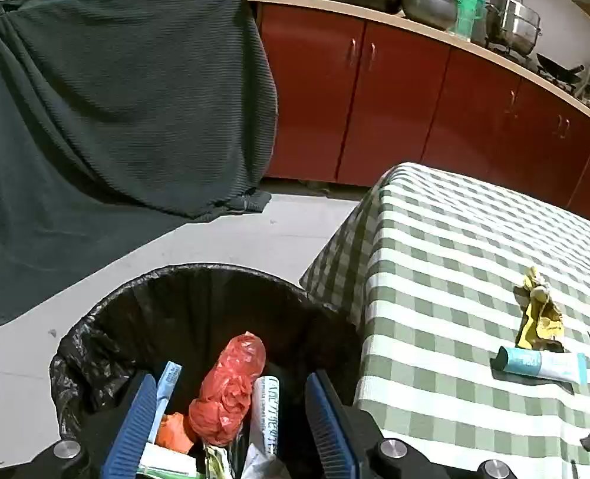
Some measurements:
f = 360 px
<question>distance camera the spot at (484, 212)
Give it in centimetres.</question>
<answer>around 40.5 centimetres</answer>
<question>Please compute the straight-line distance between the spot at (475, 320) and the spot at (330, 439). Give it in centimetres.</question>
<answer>around 18.0 centimetres</answer>
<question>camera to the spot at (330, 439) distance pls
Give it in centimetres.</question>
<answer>around 8.6 centimetres</answer>
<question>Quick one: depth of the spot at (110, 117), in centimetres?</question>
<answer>around 105.8 centimetres</answer>
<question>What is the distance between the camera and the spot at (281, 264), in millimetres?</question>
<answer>around 1125 millimetres</answer>
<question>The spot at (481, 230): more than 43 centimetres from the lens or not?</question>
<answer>no</answer>
